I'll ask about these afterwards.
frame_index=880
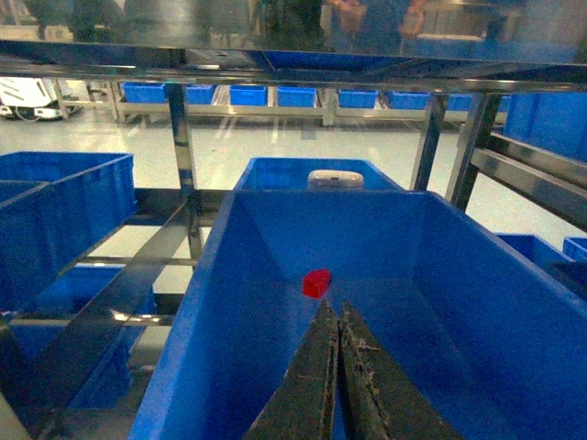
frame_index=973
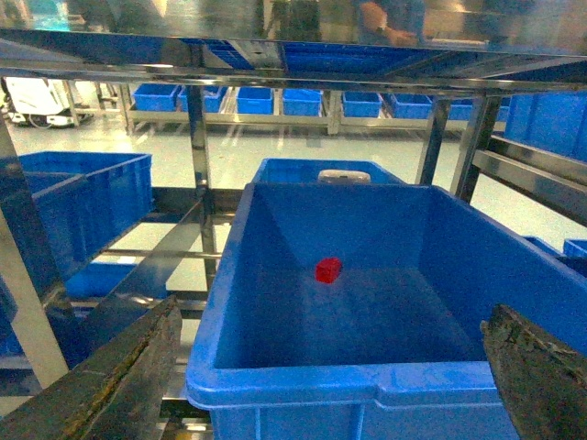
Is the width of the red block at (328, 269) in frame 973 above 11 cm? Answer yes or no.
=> No
